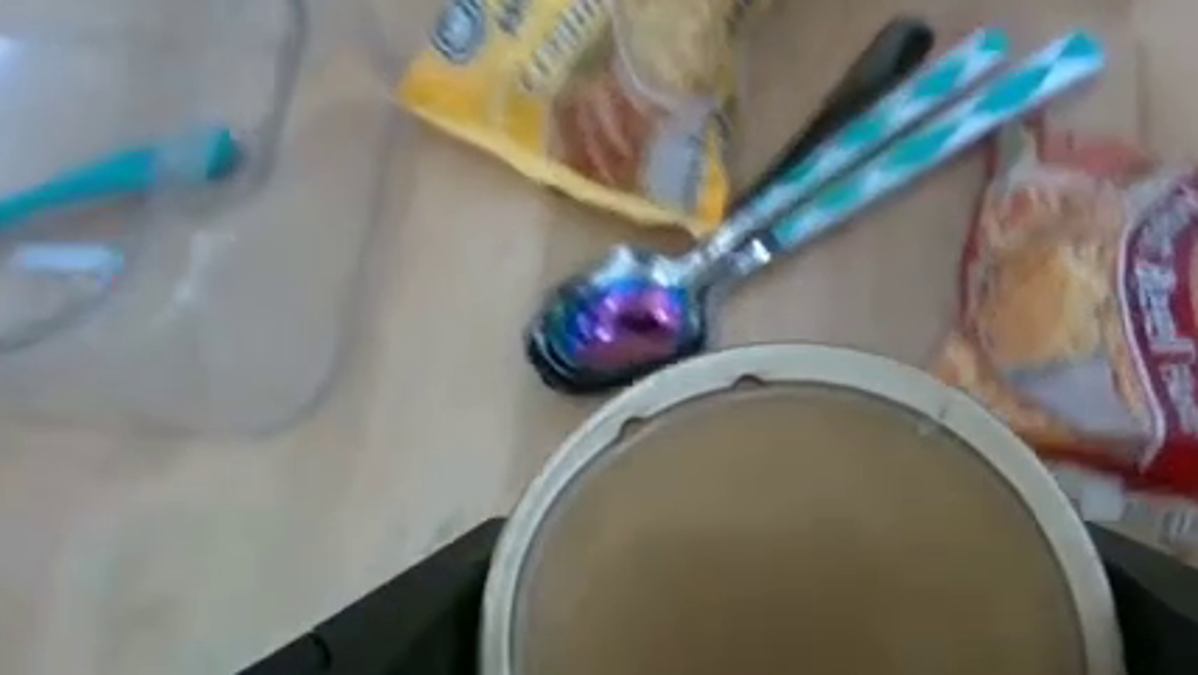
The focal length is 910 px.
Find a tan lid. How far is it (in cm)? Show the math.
Position in the image: (799, 606)
Endpoints: (482, 611), (1115, 611)
Span in pixels = 1115 - 482 = 633 px
Physical span ≈ 5.9 cm
Depth = focal length × physical span / span in pixels = 910 × 5.9 / 633 = 8.5 cm
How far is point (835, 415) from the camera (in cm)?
8.9
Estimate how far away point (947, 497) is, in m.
0.09
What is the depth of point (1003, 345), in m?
0.21
